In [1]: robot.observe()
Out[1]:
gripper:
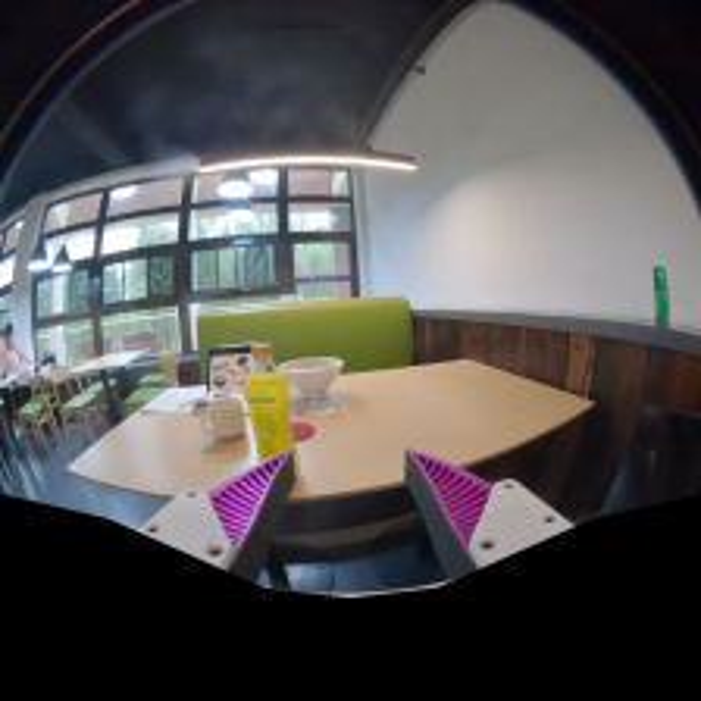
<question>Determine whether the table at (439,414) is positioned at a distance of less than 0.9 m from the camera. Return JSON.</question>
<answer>{"estimate": true}</answer>
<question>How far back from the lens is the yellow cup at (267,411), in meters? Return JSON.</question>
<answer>{"estimate_m": 0.36}</answer>
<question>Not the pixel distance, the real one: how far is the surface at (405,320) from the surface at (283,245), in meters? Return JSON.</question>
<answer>{"estimate_m": 2.18}</answer>
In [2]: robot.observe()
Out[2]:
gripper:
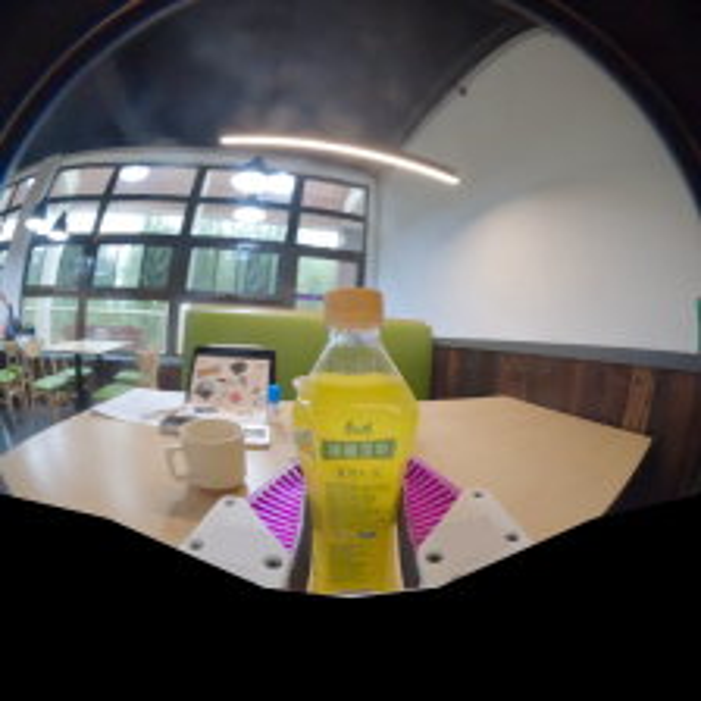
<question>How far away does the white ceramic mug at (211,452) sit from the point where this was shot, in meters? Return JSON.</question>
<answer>{"estimate_m": 0.25}</answer>
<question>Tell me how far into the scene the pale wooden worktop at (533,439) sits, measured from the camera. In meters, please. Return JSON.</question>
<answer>{"estimate_m": 0.48}</answer>
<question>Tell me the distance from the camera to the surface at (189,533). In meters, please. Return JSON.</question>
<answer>{"estimate_m": 0.17}</answer>
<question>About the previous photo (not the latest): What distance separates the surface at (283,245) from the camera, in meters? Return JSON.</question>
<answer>{"estimate_m": 3.13}</answer>
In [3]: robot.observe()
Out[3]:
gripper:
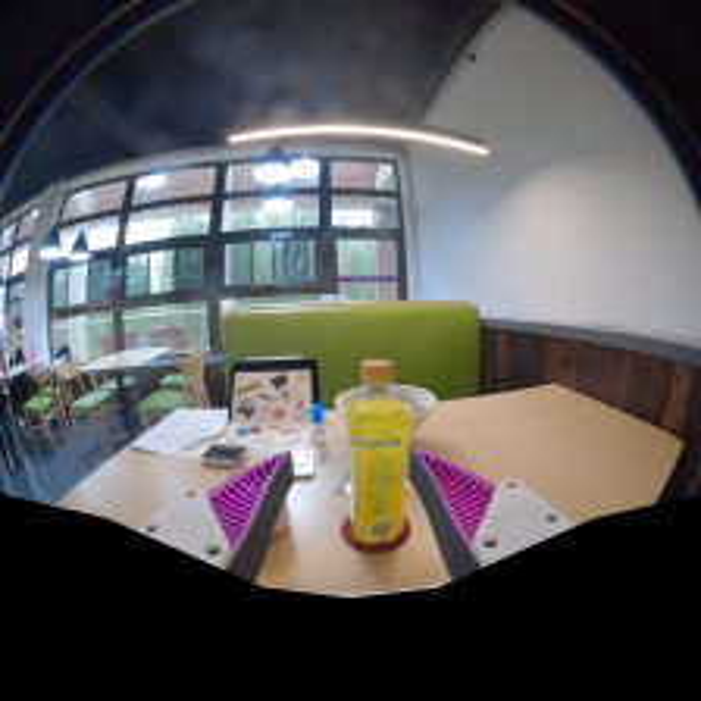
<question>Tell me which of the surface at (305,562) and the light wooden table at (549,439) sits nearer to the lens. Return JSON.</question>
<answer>{"estimate": "surface at (305,562)"}</answer>
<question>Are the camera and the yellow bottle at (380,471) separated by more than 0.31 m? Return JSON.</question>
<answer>{"estimate": false}</answer>
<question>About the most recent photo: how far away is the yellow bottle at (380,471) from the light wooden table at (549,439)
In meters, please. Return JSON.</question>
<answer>{"estimate_m": 0.48}</answer>
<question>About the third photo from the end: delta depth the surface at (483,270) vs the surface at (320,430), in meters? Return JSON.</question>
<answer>{"estimate_m": 0.64}</answer>
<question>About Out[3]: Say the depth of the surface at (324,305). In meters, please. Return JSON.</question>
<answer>{"estimate_m": 1.29}</answer>
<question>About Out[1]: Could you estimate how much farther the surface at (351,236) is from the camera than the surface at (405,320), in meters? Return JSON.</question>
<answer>{"estimate_m": 1.68}</answer>
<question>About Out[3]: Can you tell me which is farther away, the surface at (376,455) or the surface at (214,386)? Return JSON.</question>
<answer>{"estimate": "surface at (214,386)"}</answer>
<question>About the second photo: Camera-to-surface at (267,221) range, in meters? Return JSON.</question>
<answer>{"estimate_m": 2.87}</answer>
